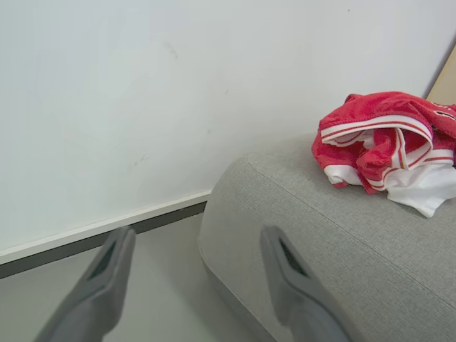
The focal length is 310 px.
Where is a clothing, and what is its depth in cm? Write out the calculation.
Position in the image: (401, 145)
Edges: (388, 195), (420, 98)
Size in the image = sqrt((420 - 388)^2 + (195 - 98)^2) = 102 px
True size: about 12.5 cm
Distance from the camera = focal length * true size / size in the image = 310 * 12.5 / 102 = 38.0 cm
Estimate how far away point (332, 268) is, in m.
0.395
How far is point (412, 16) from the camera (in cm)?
97.8
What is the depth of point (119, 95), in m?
0.578
